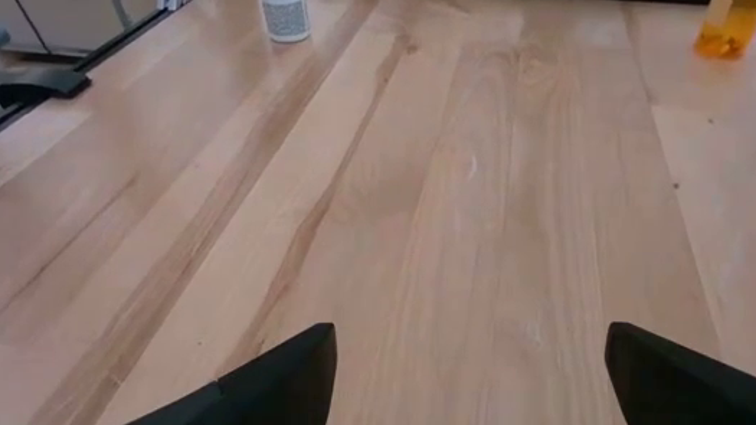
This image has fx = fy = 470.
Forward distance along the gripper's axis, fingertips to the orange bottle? 30.8 cm.
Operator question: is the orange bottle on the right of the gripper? Yes.
